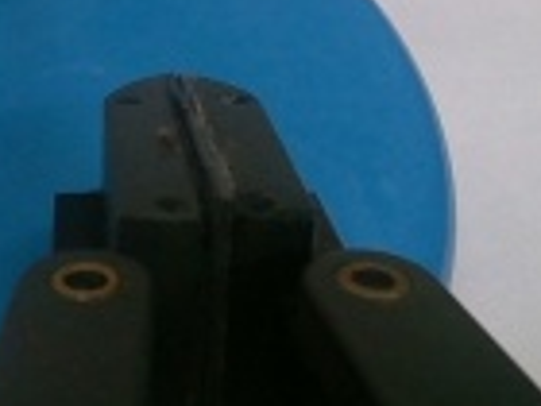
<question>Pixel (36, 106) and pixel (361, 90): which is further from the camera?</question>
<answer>The more distant is pixel (361, 90).</answer>
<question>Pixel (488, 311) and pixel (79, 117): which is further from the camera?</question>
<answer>The more distant is pixel (488, 311).</answer>
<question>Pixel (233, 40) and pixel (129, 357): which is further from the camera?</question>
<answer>The more distant is pixel (233, 40).</answer>
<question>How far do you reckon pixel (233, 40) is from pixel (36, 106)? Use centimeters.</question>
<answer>Best guess: 3.6 centimeters.</answer>
